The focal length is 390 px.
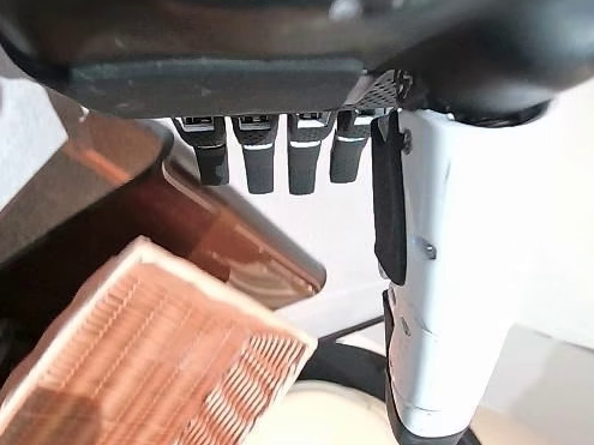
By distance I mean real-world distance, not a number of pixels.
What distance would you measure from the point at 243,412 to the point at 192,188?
0.240m

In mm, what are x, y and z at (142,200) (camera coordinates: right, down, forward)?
(-132, -18, 326)

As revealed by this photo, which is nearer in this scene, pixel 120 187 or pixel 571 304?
pixel 120 187

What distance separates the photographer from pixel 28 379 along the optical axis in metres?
0.239

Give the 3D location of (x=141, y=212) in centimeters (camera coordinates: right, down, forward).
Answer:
(-13.6, -0.8, 33.3)

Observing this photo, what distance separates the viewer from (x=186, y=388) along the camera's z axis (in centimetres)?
40.7

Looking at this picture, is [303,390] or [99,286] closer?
[99,286]

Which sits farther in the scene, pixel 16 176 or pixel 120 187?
pixel 16 176

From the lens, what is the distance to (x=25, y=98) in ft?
1.718

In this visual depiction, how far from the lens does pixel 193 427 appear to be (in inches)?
16.19

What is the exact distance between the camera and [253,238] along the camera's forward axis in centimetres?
39.6

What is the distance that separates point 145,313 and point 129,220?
0.278ft

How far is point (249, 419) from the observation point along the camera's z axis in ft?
1.310

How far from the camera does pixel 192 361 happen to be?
0.404 metres

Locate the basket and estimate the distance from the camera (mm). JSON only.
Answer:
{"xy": [124, 403], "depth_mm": 355}

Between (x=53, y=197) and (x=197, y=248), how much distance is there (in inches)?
13.74

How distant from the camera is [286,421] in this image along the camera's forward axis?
442 mm

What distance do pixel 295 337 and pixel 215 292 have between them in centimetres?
13.3
